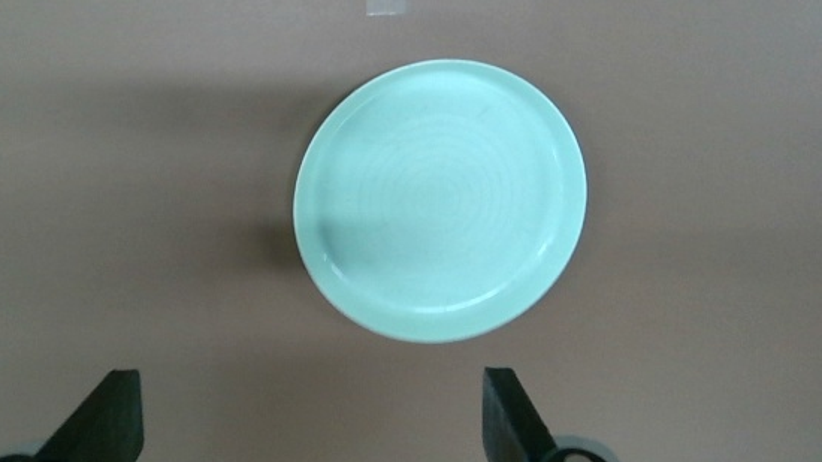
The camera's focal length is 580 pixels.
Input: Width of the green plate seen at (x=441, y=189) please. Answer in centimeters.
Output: 18.3 cm
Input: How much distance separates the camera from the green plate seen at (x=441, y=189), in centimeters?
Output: 37.1 cm
